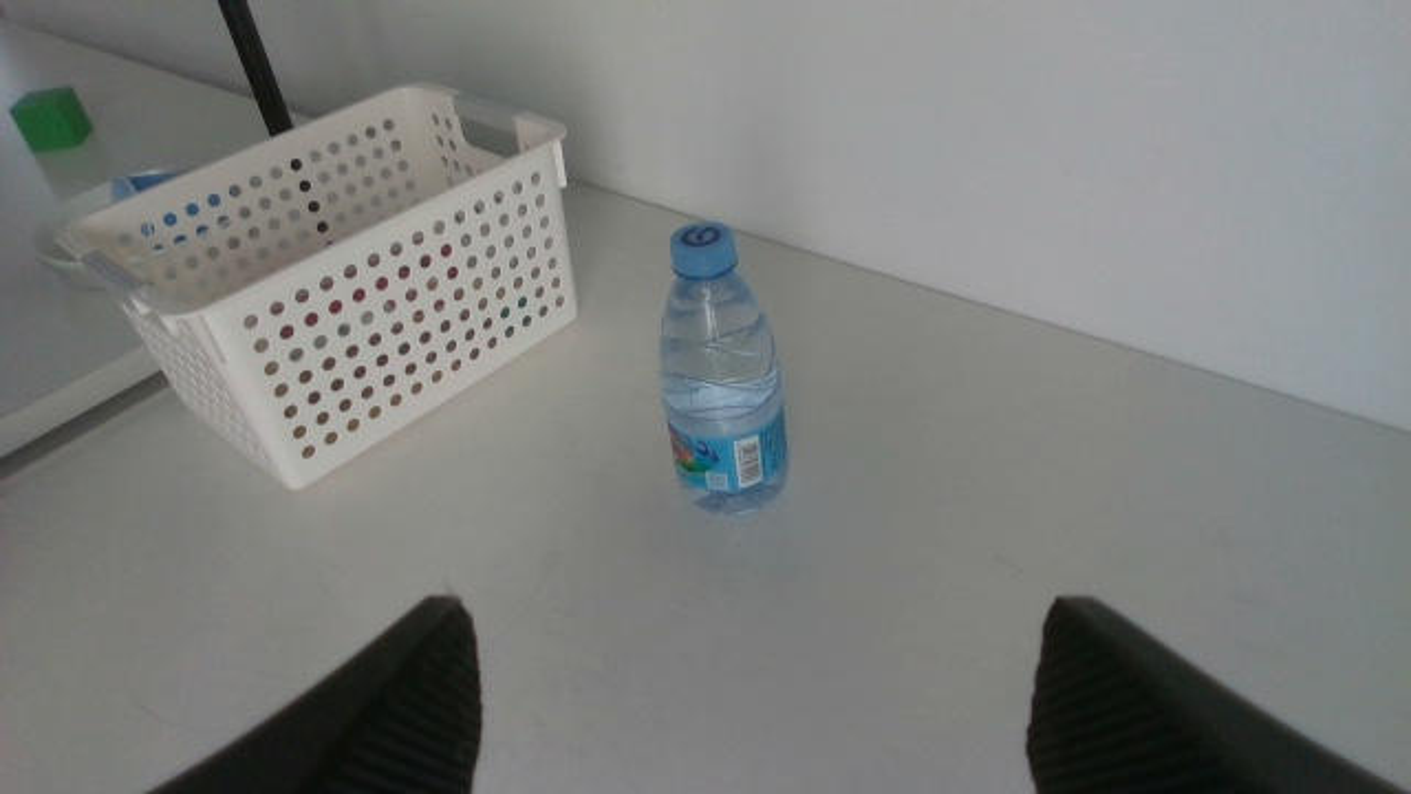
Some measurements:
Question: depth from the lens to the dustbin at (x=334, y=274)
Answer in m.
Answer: That's 0.545m.

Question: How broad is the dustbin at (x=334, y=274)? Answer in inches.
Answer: 10.3in wide.

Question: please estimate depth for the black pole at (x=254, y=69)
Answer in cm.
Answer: About 76.9cm.

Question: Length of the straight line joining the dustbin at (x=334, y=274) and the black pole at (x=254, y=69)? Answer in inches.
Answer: Roughly 12.7in in a straight line.

